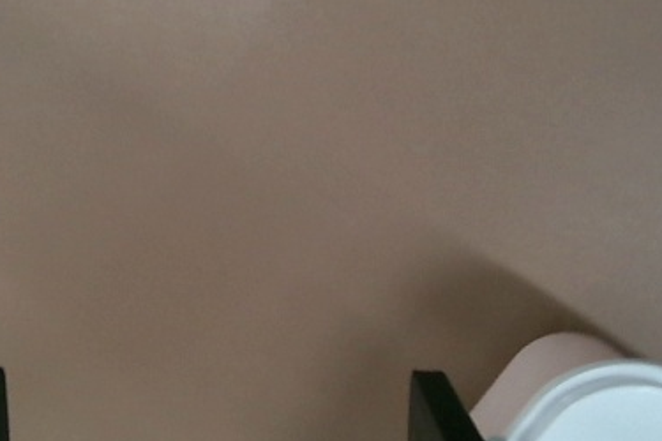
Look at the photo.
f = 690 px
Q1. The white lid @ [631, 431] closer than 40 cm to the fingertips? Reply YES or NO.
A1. YES

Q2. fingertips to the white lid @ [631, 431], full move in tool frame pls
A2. 21.1 cm to the right / 10.4 cm down / 18.6 cm forward

